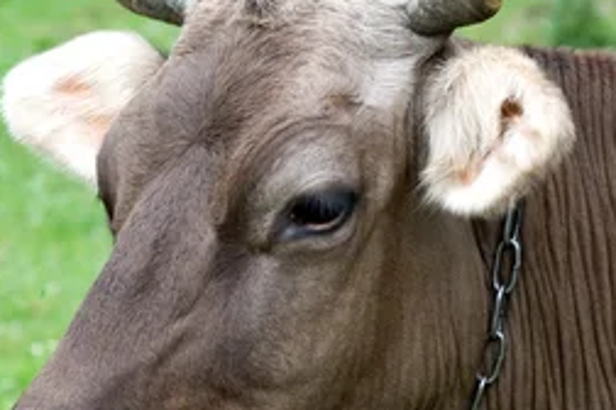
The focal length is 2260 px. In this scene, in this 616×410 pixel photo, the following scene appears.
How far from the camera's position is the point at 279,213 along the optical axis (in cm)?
520

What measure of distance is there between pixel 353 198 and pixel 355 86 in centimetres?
28

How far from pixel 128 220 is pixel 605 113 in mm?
1370

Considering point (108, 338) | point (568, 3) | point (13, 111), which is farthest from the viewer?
point (568, 3)

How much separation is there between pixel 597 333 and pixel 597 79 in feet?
2.23

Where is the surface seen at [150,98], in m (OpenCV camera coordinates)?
(-0.38, -0.25, 5.38)

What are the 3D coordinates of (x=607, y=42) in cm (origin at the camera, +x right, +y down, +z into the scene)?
(224, -122, 1684)

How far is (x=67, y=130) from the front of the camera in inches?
240

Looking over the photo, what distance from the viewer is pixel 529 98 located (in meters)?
5.20

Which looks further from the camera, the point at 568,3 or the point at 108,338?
the point at 568,3

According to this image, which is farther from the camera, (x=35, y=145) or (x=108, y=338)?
(x=35, y=145)

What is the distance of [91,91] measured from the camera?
6.05 m

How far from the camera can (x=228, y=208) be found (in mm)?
5171

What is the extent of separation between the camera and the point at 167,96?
5.35 metres

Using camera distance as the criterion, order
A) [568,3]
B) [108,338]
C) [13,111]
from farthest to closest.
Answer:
[568,3] → [13,111] → [108,338]

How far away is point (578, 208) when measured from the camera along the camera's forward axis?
18.9 feet

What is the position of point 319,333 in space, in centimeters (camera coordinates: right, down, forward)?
(3, 30, 526)

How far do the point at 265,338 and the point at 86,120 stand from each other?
44.8 inches

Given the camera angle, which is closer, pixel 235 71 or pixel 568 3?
pixel 235 71

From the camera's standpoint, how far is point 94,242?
14.9m

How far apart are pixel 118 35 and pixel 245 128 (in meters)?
0.88

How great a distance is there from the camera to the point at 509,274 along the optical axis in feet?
18.4

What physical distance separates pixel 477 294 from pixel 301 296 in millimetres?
556
